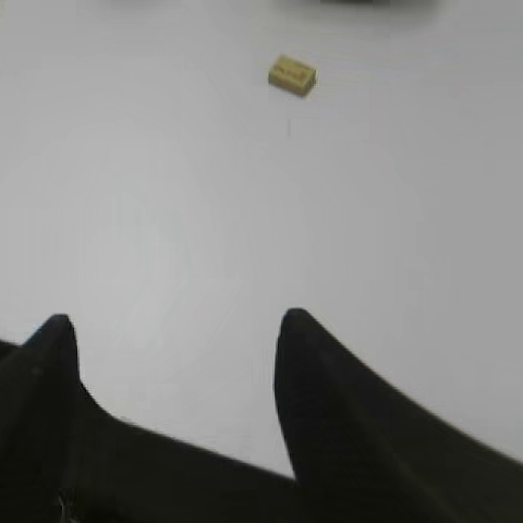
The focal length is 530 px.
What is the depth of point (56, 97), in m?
0.439
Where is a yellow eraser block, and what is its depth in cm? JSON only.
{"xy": [288, 75], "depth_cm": 41.1}
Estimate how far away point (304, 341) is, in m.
0.101
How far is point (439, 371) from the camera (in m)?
0.311
